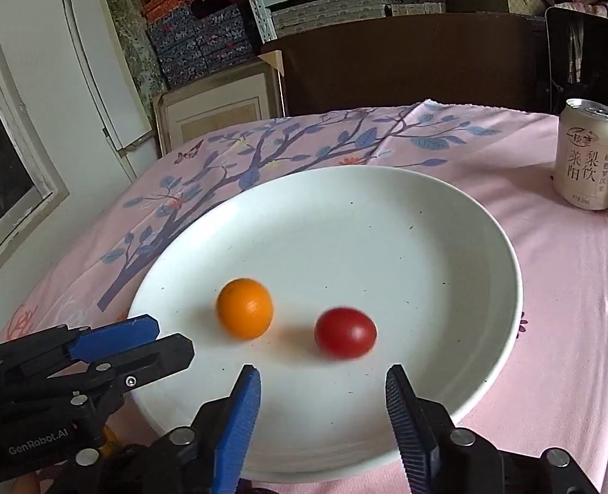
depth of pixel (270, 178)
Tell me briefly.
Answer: Looking through the camera, pixel (270, 178) is about 40.3 centimetres away.
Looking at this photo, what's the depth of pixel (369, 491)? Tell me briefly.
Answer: Pixel (369, 491) has a depth from the camera of 12.3 centimetres.
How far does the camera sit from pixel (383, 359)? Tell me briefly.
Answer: The range from the camera to pixel (383, 359) is 17.0 centimetres.
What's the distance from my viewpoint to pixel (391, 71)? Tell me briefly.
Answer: Pixel (391, 71) appears at a camera distance of 93.5 centimetres.
